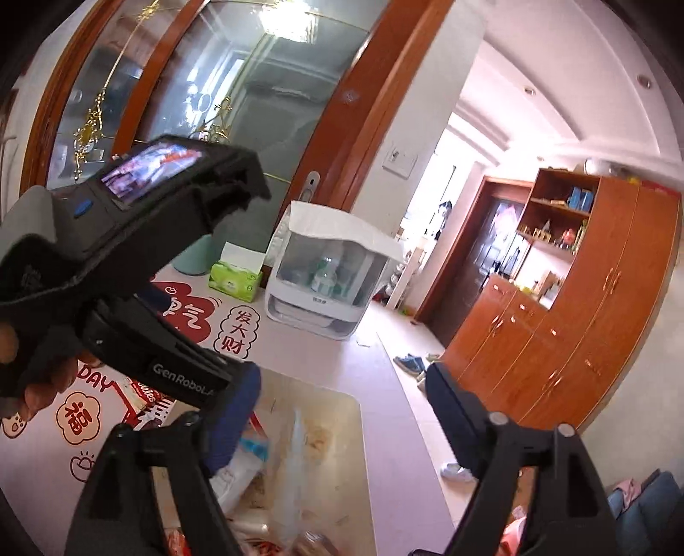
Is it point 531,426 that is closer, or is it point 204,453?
point 204,453

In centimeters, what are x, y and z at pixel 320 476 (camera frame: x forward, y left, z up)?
(31.0, 3.2, -26.2)

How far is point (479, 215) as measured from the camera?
2871mm

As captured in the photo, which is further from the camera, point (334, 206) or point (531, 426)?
point (531, 426)

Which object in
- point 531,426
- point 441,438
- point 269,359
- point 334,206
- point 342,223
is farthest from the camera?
point 441,438

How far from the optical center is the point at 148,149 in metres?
0.094

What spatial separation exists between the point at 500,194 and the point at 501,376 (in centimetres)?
218.1

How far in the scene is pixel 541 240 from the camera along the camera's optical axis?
5.115ft

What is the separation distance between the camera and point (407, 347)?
2.527 metres

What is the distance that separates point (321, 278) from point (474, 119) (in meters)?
2.549

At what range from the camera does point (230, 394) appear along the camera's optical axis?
0.293 feet

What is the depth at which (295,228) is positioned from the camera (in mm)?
530

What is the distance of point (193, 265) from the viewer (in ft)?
2.107

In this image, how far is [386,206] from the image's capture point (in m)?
0.730

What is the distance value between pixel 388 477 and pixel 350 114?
0.858 meters

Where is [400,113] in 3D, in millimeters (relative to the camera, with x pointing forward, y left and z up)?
(613, -168, 524)

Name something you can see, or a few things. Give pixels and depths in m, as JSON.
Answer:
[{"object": "bin", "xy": [342, 411], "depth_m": 0.385}]

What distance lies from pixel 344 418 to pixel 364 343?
14.10 inches
